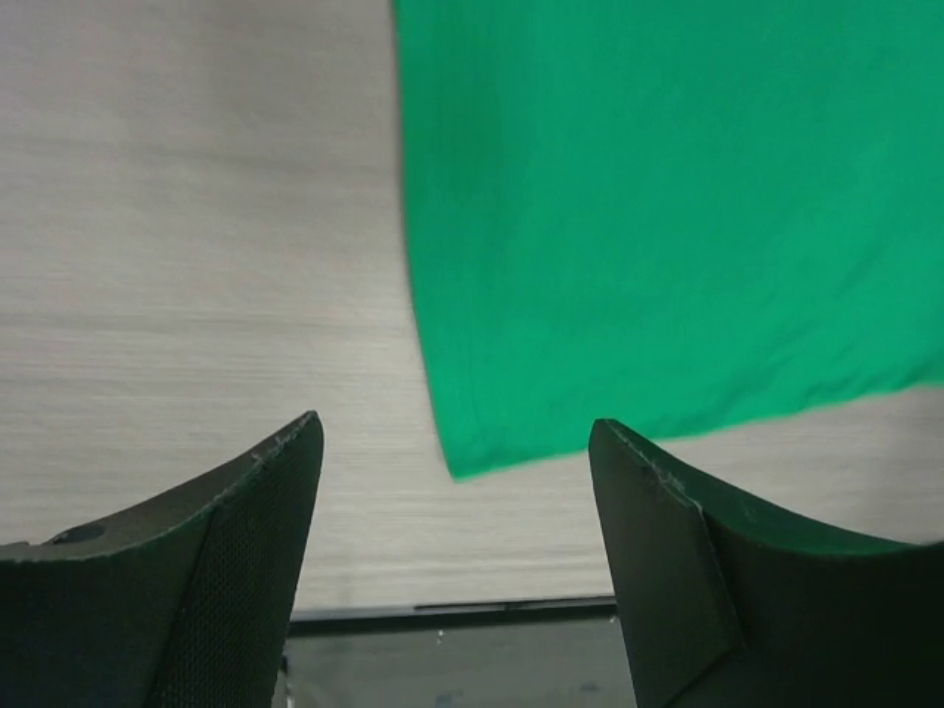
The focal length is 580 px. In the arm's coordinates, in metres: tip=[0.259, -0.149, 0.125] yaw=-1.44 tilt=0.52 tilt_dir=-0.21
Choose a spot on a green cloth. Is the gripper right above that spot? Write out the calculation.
Green cloth: pixel (676, 199)
Going straight down, the gripper lands at: (415, 302)
Gap right in the image ≈ 0.114 m
Gap up in the image ≈ 0.041 m
Image right, in the arm's axes = (cos(yaw), sin(yaw)) = (cos(-1.44), sin(-1.44)) = (0.130, -0.991)
Image up, in the arm's axes = (-sin(yaw), cos(yaw)) = (0.991, 0.130)
Move = gap right × image right + gap up × image up = 0.114 × (0.130, -0.991) + 0.041 × (0.991, 0.130) = (0.055, -0.108) m
Target = tip + move = (0.259, -0.149) + (0.055, -0.108) = (0.314, -0.257) m
Distance to move = √(0.055² + (-0.108)²) = 0.121 m
Lined up (within 0.02 m)? 0.121 ≥ 0.02, so no
